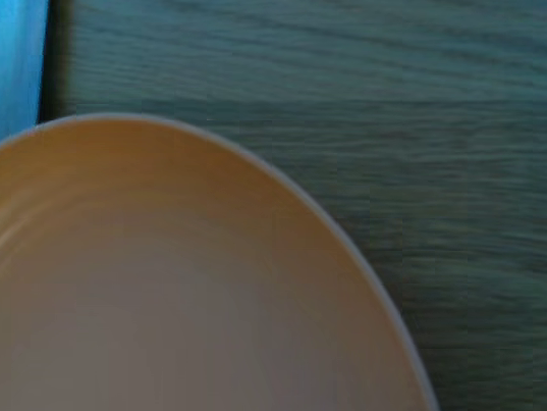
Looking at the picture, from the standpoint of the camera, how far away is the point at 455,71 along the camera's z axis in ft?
0.62

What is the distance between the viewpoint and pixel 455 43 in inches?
7.41

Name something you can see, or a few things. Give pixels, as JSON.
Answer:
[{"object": "plate", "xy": [171, 305]}]

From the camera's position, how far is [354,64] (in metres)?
0.20

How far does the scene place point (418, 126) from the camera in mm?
190

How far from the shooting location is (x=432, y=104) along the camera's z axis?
0.621 feet

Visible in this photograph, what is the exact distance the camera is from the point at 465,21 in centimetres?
18.8

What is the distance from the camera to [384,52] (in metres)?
0.19

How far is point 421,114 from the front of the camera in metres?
0.19
